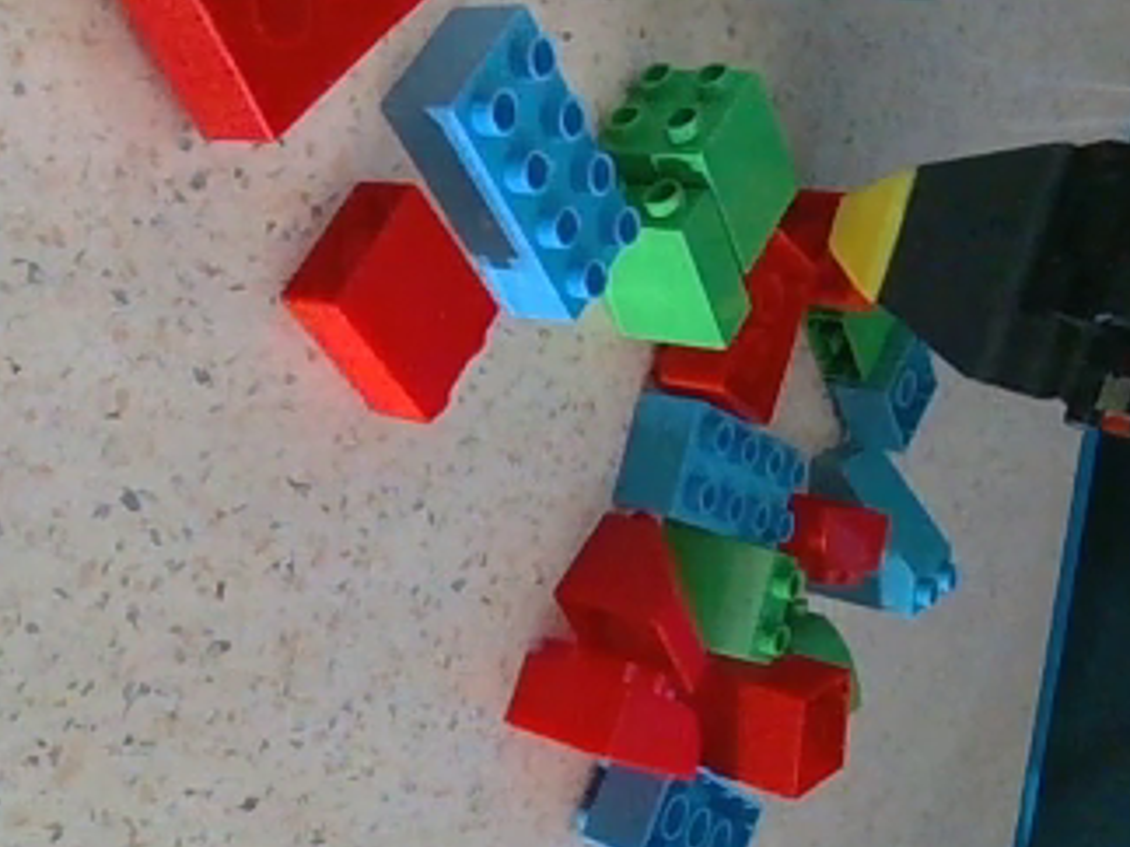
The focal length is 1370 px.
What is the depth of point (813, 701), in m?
0.388
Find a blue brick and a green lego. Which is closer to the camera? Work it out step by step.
Blue brick: pixel (488, 117), depth ≈ 26.5 cm
Green lego: pixel (690, 124), depth ≈ 31.5 cm
Compare the depths: 26.5 < 31.5
Closer to the camera: blue brick
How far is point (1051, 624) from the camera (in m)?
0.747
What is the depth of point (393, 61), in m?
0.275
